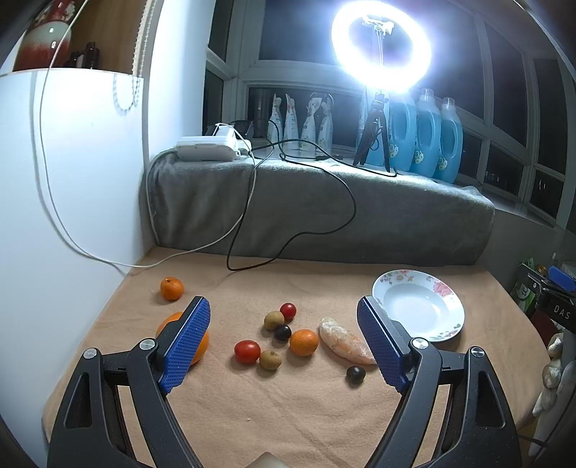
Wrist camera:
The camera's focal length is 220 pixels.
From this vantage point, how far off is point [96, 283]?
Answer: 0.260 metres.
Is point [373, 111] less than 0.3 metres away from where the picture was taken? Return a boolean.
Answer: False
